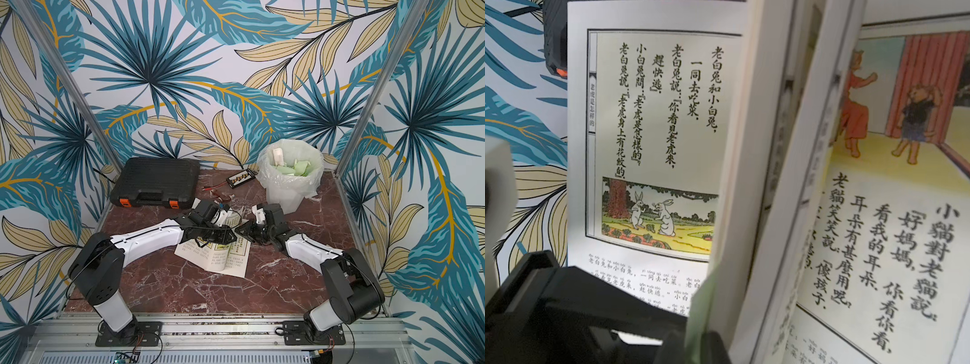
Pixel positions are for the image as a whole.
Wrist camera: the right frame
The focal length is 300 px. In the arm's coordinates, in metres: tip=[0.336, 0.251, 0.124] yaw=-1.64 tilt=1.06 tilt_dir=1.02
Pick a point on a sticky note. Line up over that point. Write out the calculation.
Sticky note: at (698, 306)
Where the gripper would land: (869, 278)
Gap right in the image ≈ 0.002 m
Gap up in the image ≈ 0.013 m (as if seen from straight overhead; perspective puts the point's pixel below the landing spot)
Image right, in the arm's axes = (cos(yaw), sin(yaw)) = (cos(-1.64), sin(-1.64)) = (-0.069, -0.998)
Image up, in the arm's axes = (-sin(yaw), cos(yaw)) = (0.998, -0.069)
Move = gap right × image right + gap up × image up = 0.002 × (-0.069, -0.998) + 0.013 × (0.998, -0.069) = (0.013, -0.003) m
New position = tip + move = (0.336, 0.251) + (0.013, -0.003) = (0.349, 0.248) m
Distance to move = √(0.013² + (-0.003)²) = 0.013 m
Lined up to begin with (within 0.02 m)? 0.013 < 0.02, so yes
